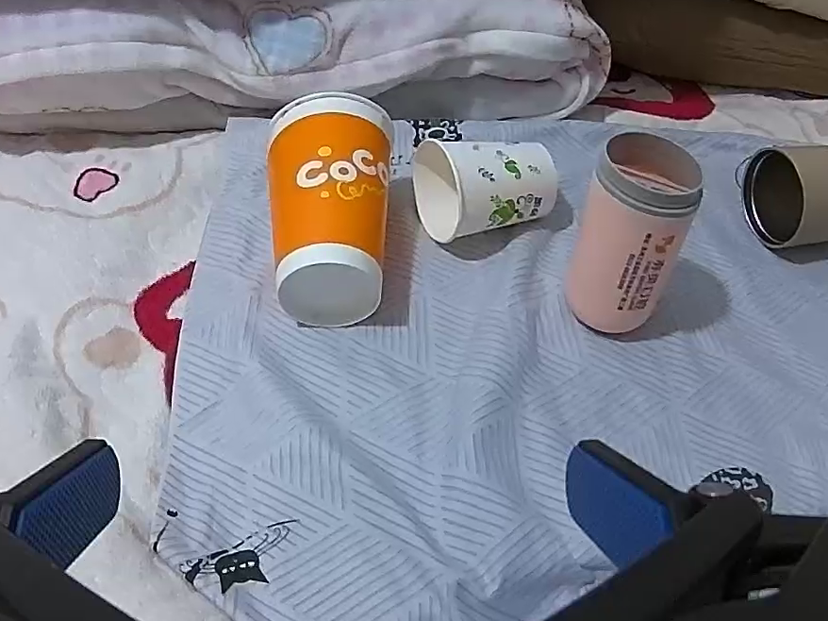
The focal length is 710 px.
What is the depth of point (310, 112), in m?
0.439
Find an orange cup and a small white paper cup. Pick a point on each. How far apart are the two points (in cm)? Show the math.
Orange cup: pixel (329, 210), depth ≈ 39.1 cm
Small white paper cup: pixel (485, 190), depth ≈ 42.3 cm
Offset in the image plane ≈ 9.6 cm
Depth offset = 42.3 - 39.1 = 3.2 cm
Distance = √(offset in the image plane² + depth offset²) = √(9.6² + 3.2²) = 10.1 cm
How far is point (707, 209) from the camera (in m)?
0.492
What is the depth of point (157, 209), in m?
0.505
